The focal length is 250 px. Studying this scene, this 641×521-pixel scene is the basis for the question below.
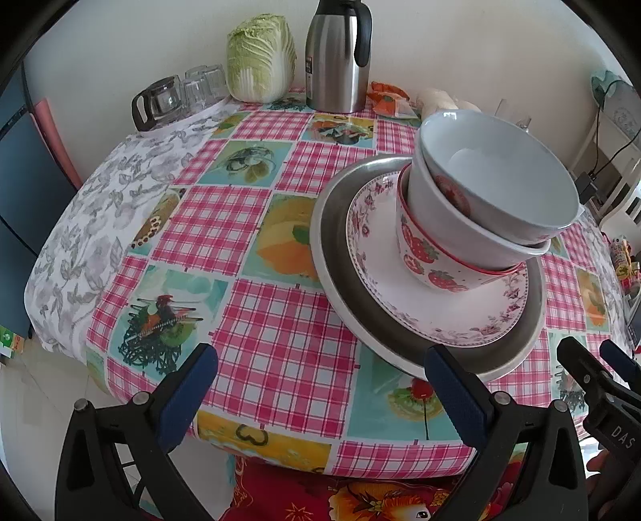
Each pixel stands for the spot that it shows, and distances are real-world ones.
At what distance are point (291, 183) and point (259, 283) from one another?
0.141 meters

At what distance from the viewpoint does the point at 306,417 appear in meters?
0.168

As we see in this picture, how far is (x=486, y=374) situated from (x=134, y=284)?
0.343 meters

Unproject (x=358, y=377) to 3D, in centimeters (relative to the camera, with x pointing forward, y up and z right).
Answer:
(18.4, -8.2, 3.1)

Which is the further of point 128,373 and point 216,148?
point 216,148

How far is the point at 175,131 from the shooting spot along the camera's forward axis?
1.295 feet

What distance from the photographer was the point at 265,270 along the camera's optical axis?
233 millimetres

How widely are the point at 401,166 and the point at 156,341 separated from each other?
299mm

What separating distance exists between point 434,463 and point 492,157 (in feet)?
0.809

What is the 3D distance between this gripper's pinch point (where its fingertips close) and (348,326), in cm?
2.5

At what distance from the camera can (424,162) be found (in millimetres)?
115

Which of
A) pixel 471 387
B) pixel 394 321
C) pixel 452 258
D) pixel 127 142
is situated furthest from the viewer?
pixel 127 142

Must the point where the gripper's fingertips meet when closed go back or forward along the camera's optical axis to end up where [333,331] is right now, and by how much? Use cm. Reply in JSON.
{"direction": "forward", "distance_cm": 7.5}

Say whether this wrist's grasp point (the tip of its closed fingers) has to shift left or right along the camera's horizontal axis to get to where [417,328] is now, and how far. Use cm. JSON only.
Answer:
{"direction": "right", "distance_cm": 6.6}

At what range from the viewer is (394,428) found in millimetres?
162

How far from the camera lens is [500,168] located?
13.0cm

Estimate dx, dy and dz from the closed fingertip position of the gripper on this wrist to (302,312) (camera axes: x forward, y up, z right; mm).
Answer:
(83, 2, -15)

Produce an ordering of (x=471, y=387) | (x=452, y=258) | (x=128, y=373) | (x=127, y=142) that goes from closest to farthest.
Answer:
(x=471, y=387)
(x=452, y=258)
(x=128, y=373)
(x=127, y=142)

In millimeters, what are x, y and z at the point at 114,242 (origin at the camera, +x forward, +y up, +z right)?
(253, 46, -286)

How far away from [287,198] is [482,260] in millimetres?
223

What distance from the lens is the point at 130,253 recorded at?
244 mm

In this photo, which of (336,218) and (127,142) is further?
(127,142)

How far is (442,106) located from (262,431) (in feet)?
1.736

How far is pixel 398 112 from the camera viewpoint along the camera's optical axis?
378mm

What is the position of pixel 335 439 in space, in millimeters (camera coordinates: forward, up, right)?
(159, -126, 13)

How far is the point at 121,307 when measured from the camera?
0.206m

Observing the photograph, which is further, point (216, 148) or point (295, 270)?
point (216, 148)
